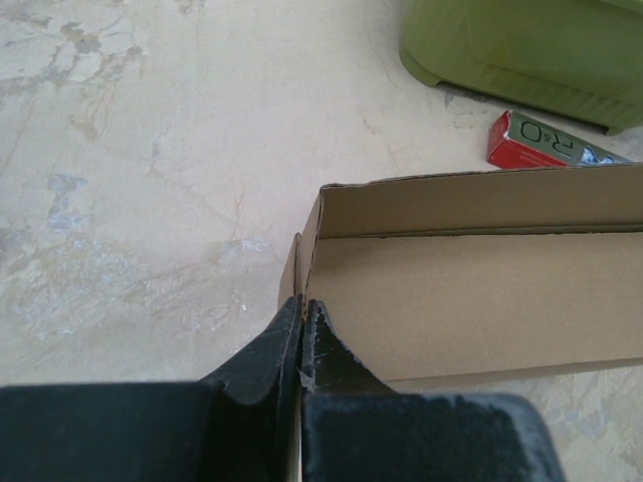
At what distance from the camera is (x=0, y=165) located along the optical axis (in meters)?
0.338

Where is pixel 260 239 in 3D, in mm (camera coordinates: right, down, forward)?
(-61, -4, 358)

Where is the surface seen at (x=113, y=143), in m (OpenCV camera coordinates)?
(-0.203, -0.096, 0.367)

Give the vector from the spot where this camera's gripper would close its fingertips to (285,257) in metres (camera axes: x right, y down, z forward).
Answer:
(-0.030, -0.012, 0.207)

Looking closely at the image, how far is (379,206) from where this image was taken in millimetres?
165

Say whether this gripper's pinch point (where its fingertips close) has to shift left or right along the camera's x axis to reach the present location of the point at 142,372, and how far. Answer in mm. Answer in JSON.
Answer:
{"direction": "left", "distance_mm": 134}

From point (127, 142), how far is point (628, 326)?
1.323 feet

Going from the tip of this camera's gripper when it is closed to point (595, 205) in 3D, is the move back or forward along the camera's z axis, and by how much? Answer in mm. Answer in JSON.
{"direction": "forward", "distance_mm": 23}

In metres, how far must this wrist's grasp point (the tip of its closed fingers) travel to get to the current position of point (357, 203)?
0.047

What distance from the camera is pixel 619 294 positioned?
0.579 feet

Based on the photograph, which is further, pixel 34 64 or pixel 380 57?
pixel 380 57

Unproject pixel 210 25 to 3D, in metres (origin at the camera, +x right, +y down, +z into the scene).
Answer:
(-0.135, -0.252, 0.447)

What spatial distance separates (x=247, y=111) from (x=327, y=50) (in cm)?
13.7

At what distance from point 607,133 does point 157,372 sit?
0.582 metres

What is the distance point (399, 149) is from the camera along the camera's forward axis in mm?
429

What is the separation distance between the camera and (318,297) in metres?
0.160

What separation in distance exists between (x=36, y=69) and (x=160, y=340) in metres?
0.302

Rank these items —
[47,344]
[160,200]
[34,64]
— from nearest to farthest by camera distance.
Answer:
[47,344] → [160,200] → [34,64]

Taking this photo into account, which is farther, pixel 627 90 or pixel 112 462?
pixel 627 90

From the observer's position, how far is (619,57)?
38.6 centimetres

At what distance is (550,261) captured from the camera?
180 mm

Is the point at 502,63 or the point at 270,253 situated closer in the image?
the point at 270,253

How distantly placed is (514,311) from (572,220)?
55 mm

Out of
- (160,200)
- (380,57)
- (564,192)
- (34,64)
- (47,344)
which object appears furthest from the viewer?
(380,57)

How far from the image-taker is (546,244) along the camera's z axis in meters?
0.184

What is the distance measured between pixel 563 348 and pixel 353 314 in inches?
3.50

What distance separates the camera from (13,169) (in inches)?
13.36
